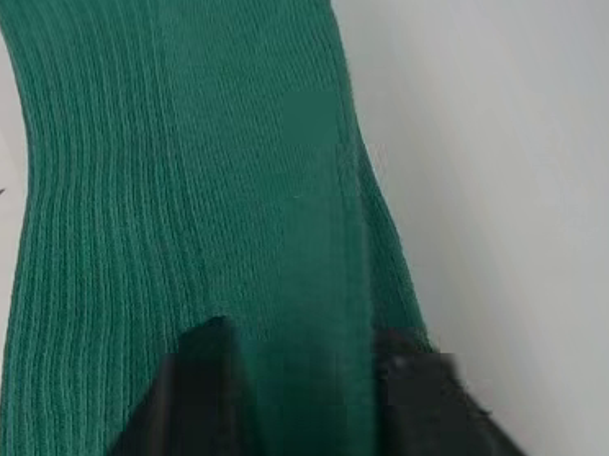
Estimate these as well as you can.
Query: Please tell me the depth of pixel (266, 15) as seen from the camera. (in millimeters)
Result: 128mm
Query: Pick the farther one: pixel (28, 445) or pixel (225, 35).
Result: Pixel (225, 35)
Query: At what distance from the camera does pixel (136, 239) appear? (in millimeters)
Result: 113mm
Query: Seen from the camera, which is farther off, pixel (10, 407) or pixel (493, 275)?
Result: Pixel (493, 275)
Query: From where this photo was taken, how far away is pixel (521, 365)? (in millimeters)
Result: 121mm
